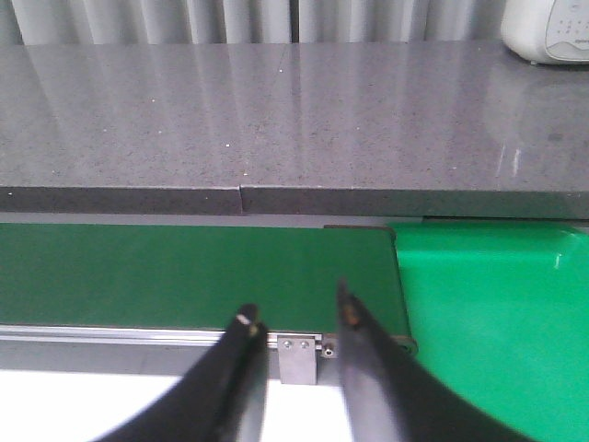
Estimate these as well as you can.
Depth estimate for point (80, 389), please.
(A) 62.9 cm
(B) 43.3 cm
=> B
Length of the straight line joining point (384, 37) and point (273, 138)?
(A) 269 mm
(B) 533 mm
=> B
